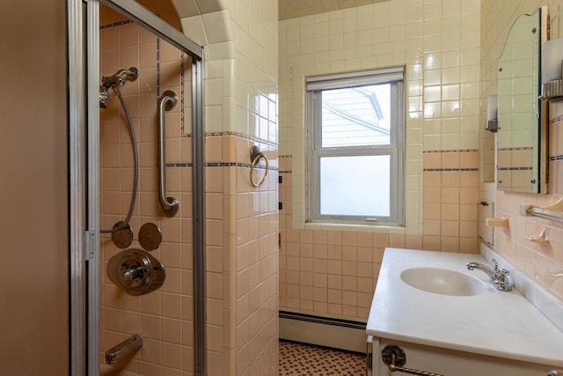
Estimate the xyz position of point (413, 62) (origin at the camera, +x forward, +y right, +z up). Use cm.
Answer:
(218, 95, 90)

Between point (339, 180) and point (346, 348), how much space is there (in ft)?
4.28

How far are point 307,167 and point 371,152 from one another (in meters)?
0.53

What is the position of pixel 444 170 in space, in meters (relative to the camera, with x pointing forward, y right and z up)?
(2.12, 1.15, 0.12)

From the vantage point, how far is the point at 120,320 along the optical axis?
4.89 ft

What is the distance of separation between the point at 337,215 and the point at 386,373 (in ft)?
5.04

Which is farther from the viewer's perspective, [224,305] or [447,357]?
[224,305]

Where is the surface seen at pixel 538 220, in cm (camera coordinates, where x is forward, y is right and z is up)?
(116, 98, -12)

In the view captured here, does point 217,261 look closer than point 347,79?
Yes

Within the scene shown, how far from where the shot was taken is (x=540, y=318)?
1074 mm

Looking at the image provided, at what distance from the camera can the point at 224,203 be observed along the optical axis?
1.27 meters

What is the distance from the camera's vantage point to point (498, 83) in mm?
1622

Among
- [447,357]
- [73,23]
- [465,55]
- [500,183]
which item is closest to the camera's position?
[73,23]

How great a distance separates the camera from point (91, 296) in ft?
2.58

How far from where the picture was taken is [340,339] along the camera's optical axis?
2.35 metres

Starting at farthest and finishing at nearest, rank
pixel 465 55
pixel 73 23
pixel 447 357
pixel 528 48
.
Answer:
pixel 465 55 → pixel 528 48 → pixel 447 357 → pixel 73 23

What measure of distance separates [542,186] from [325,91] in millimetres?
1733

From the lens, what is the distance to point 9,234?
2.09ft

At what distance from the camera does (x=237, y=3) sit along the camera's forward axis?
1304 mm

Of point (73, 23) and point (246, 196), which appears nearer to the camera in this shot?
point (73, 23)

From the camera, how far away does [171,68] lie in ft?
4.48

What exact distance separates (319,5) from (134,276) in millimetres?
2221

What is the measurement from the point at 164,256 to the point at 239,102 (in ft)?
2.54
